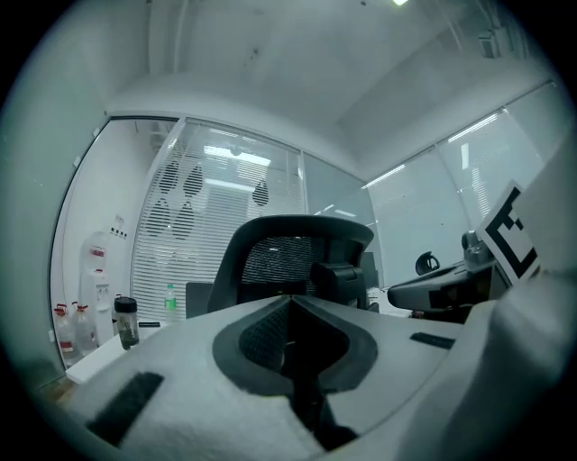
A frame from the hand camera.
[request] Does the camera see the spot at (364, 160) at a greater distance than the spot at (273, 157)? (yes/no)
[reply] Yes.
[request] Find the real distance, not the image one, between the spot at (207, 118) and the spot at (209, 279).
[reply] 60 inches.
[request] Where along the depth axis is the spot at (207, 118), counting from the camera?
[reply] 40 inches.
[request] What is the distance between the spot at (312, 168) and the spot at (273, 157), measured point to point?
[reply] 19 inches.
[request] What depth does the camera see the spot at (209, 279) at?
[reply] 33 inches.
